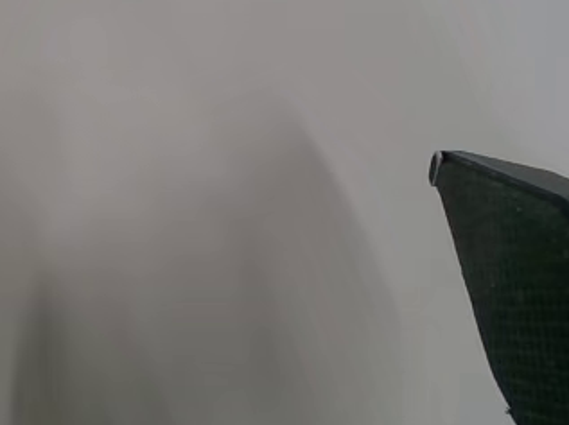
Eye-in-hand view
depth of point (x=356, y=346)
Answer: 4.9in.
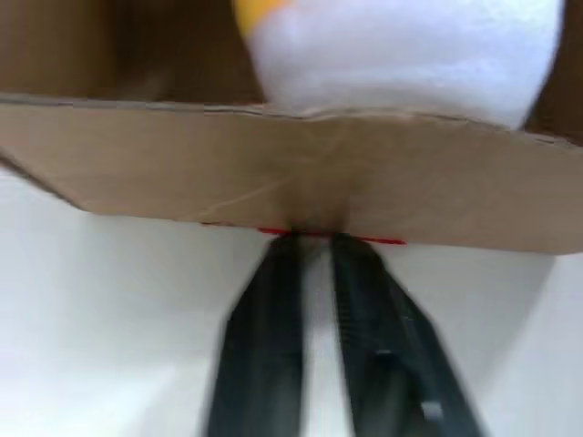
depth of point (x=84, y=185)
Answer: 3.0in.
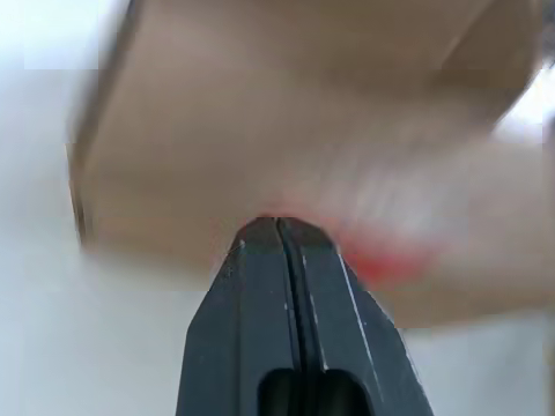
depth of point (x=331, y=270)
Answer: 2.8in.
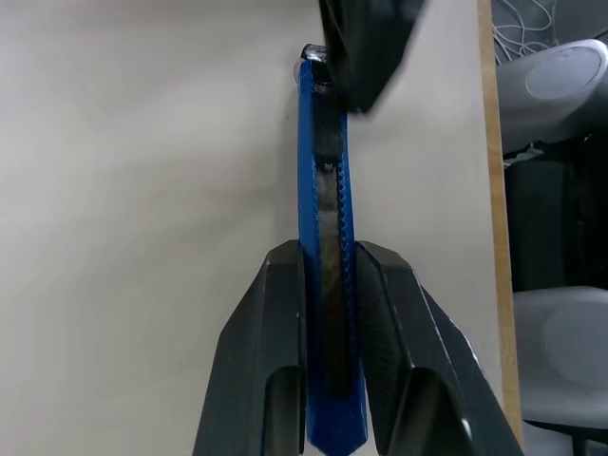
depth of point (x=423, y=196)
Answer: 5.0in.
